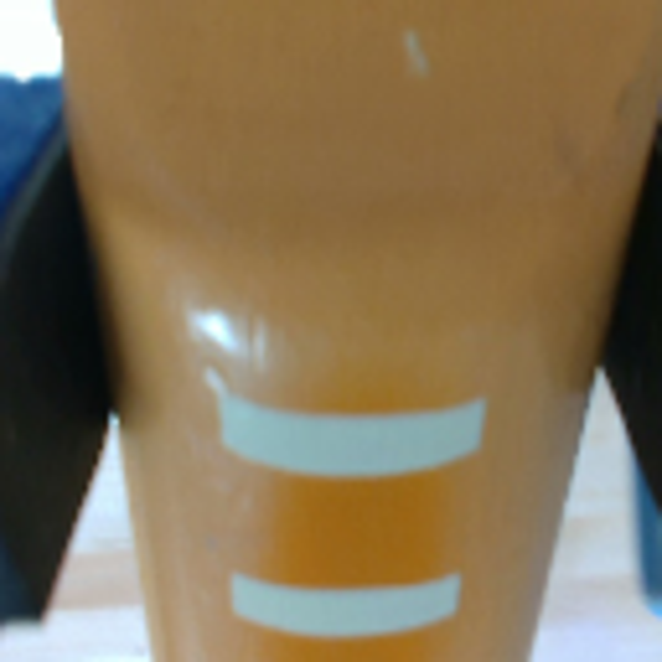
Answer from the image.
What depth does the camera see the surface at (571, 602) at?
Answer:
0.365 meters
